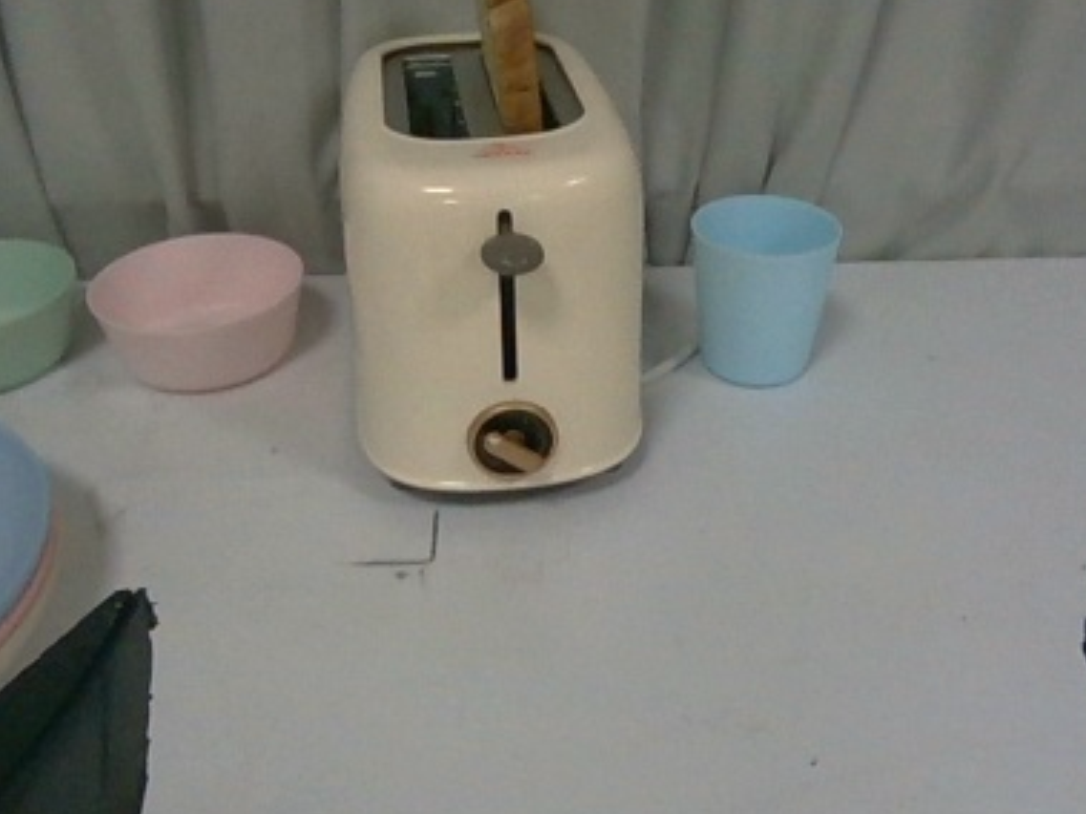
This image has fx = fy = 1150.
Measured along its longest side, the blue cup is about 4.1 in.
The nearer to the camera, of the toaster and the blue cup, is the toaster.
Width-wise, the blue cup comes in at 2.5 in.
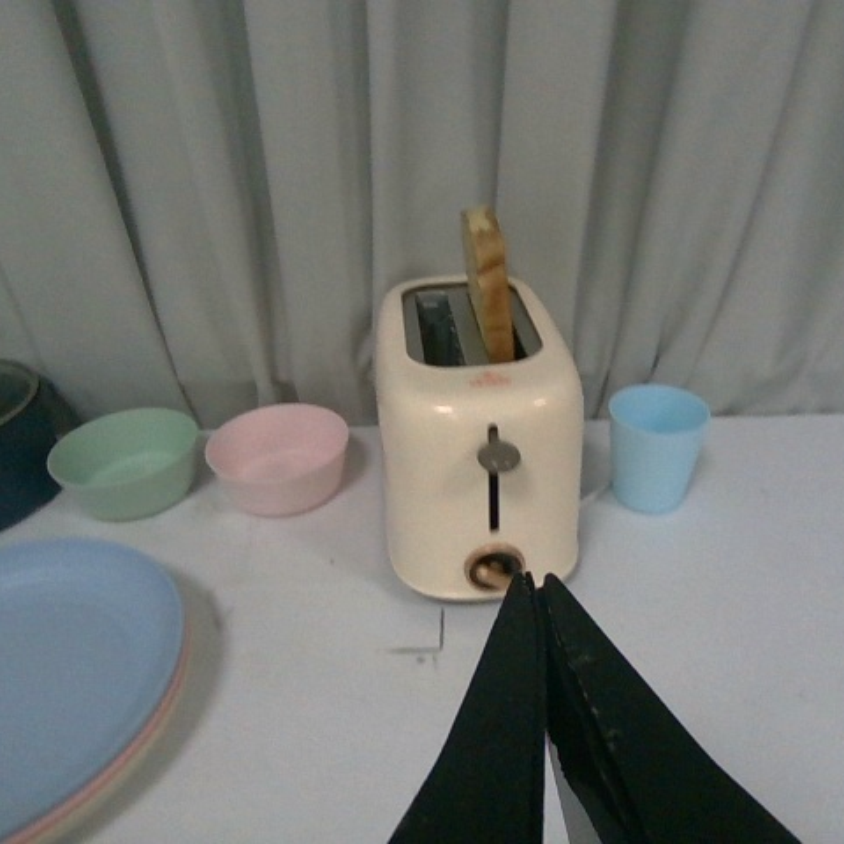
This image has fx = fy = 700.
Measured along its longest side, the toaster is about 8.2 in.
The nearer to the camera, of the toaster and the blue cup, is the toaster.
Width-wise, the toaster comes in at 4.8 in.
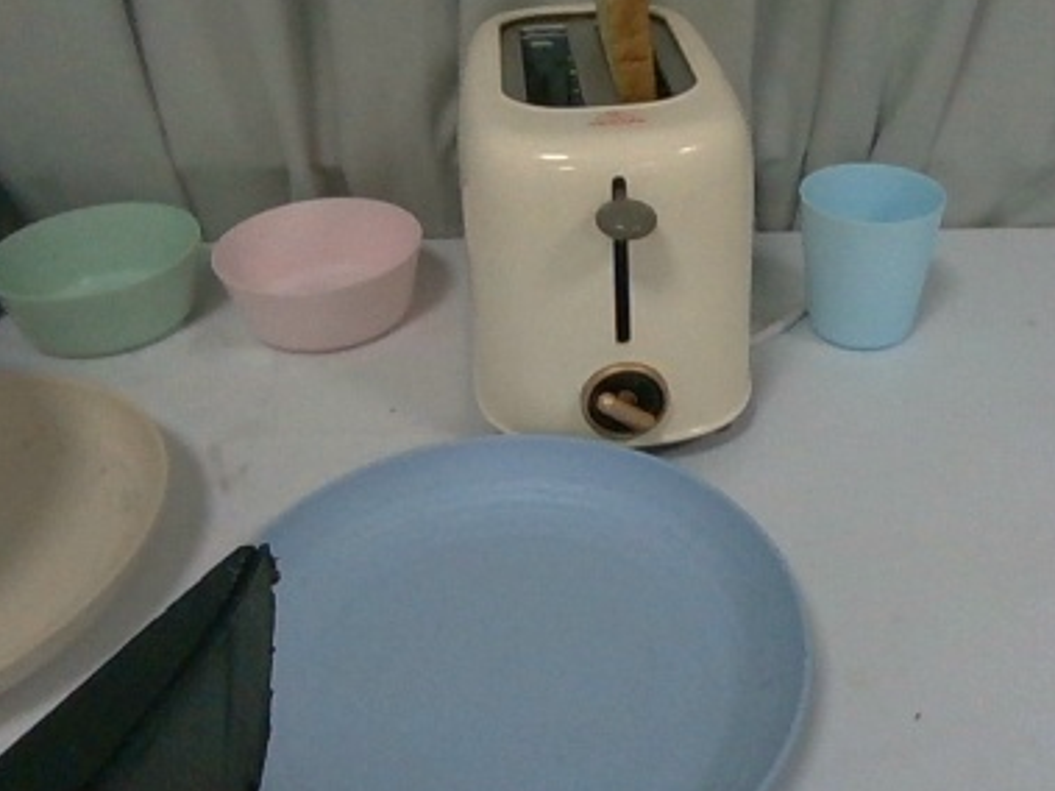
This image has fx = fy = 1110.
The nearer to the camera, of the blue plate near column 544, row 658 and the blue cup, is the blue plate.
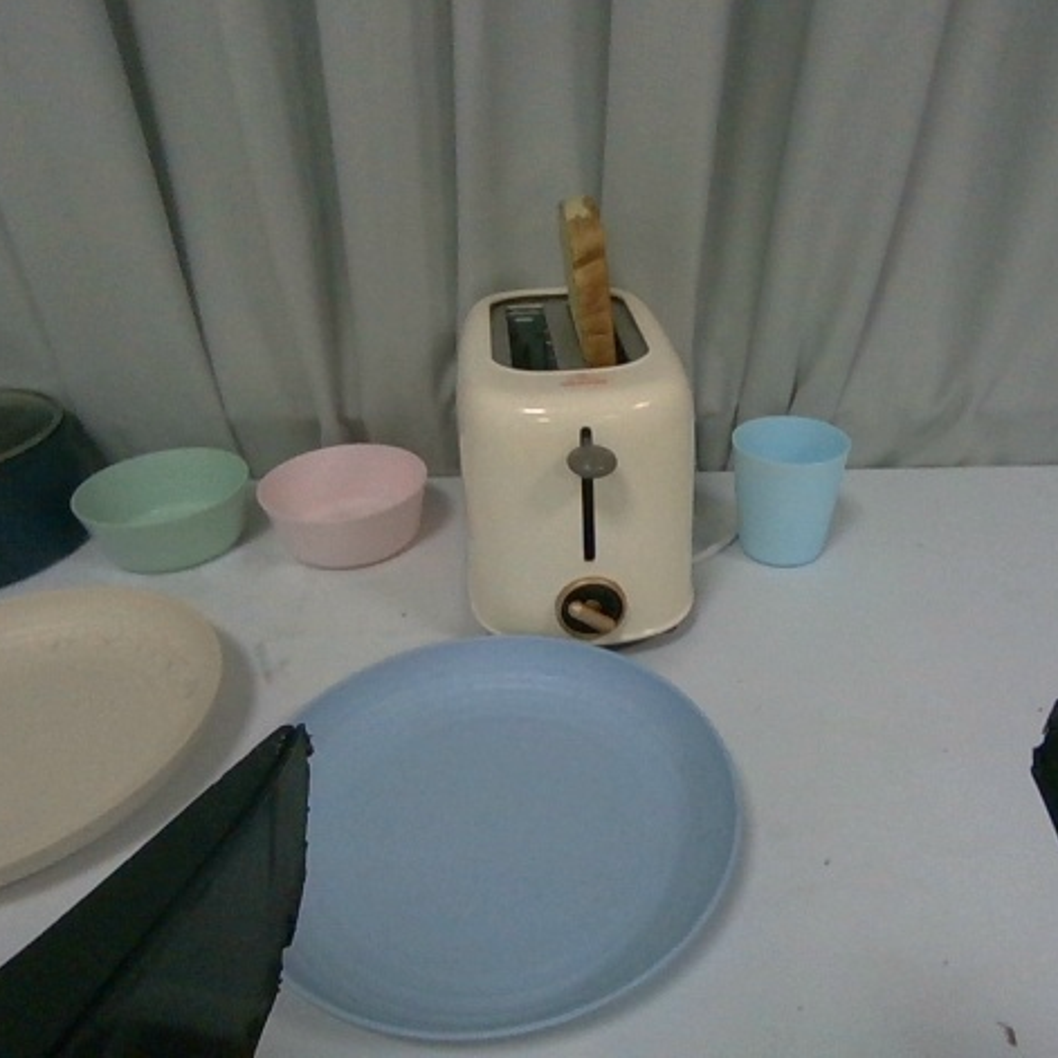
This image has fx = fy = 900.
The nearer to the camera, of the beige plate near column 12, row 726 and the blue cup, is the beige plate.
